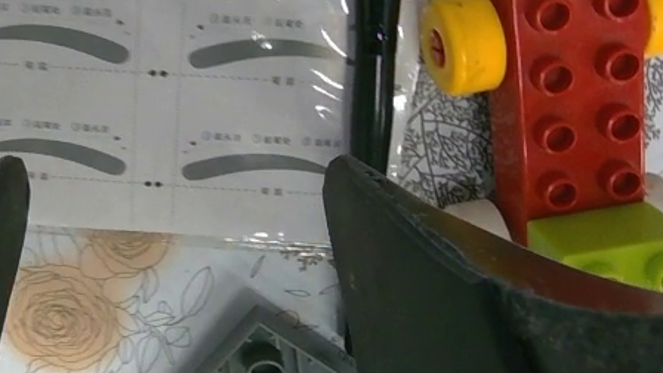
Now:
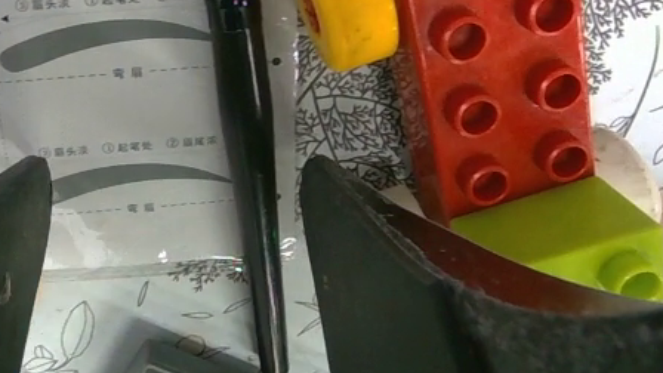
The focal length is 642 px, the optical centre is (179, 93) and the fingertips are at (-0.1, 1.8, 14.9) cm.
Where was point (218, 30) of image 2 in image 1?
[361, 56]
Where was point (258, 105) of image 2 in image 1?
[382, 118]
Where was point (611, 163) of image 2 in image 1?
[657, 196]
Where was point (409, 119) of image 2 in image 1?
[496, 148]
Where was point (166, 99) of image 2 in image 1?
[308, 106]
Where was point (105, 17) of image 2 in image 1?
[275, 35]
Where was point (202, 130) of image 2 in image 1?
[331, 134]
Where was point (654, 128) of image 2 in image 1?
out of view
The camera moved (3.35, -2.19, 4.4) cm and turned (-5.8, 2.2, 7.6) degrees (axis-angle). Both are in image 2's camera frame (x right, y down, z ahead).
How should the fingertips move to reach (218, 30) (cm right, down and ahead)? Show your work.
In image 1: (361, 56)
Lens distortion: small
Corrected for the turn = (361, 56) rotated by (5.8, -2.2, -7.6) degrees = (326, -31)
Parallax in x = 326 - 218 = 108 px
Pixels from centre = 326 - 179 = 147 px
Depth = (focal length * move right - pixels from centre * move ahead) / parallax = (642 * 3.35 - 147 * 4.4) / 108 = (2150.7 - 646.8) / 108 = 1503.9 / 108 = 13.9 cm
Right of the camera = (x - centre x) * depth / focal length = (218 - 179) * 13.9 / 642 = 0.8 cm
Down from the camera = (y - centre y) * depth / focal length = (30 - 93) * 13.9 / 642 = -1.4 cm
Offset = (right, down, depth) - fingertips = (0.8, -1.4, 13.9) - (-0.1, 1.8, 14.9) = (0.9, -3.2, -1.0) cm
Between the fingers? no
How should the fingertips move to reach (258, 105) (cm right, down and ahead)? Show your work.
In image 1: (382, 118)
Lens distortion: small
Corrected for the turn = (382, 118) rotated by (5.8, -2.2, -7.6) degrees = (353, 28)
Parallax in x = 353 - 258 = 95 px
Pixels from centre = 353 - 179 = 174 px
Depth = (focal length * move right - pixels from centre * move ahead) / parallax = (642 * 3.35 - 174 * 4.4) / 95 = (2150.7 - 765.6) / 95 = 1385.1 / 95 = 14.6 cm
Right of the camera = (x - centre x) * depth / focal length = (258 - 179) * 14.6 / 642 = 1.8 cm
Down from the camera = (y - centre y) * depth / focal length = (105 - 93) * 14.6 / 642 = 0.3 cm
Offset = (right, down, depth) - fingertips = (1.8, 0.3, 14.6) - (-0.1, 1.8, 14.9) = (1.9, -1.5, -0.3) cm
Between the fingers? maybe
